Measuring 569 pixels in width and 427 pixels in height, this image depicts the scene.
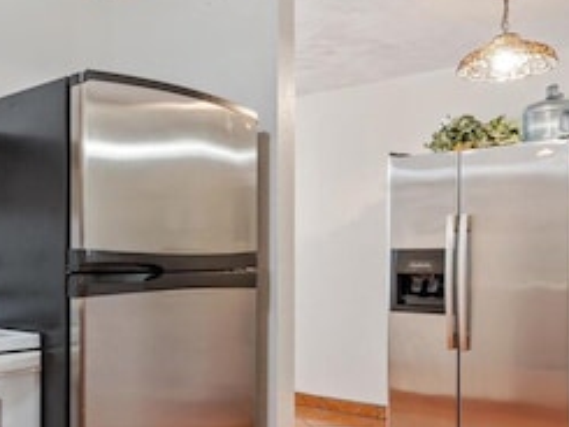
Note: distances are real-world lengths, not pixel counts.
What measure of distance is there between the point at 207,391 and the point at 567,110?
288cm

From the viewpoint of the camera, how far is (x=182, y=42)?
2771 mm

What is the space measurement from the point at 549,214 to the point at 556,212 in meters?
0.03

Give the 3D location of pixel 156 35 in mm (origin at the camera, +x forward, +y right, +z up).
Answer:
(2845, -566, 765)

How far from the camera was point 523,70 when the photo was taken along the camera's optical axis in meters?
3.42

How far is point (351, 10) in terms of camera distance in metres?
3.72

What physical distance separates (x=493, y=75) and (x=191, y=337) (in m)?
2.10

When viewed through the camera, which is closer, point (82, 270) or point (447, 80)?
point (82, 270)

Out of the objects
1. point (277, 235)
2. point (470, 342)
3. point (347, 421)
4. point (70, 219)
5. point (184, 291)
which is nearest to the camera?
point (70, 219)

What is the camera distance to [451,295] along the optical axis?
3.87 meters

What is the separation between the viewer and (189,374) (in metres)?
2.01

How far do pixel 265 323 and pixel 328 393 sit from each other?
2.77 meters

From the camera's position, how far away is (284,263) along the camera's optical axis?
8.36 ft

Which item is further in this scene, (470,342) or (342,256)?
(342,256)

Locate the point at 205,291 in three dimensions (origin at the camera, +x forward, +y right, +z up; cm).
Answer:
(210, -26, -25)

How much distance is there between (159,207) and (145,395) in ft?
1.83

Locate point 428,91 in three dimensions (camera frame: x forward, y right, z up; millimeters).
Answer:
(4924, 902, 811)

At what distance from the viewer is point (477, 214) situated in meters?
3.88

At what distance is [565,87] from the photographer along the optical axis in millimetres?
4495

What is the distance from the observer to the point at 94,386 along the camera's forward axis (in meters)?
1.71

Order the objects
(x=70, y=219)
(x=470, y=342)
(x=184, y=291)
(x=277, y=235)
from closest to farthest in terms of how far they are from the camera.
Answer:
(x=70, y=219), (x=184, y=291), (x=277, y=235), (x=470, y=342)

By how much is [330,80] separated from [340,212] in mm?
959

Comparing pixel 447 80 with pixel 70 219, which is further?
pixel 447 80
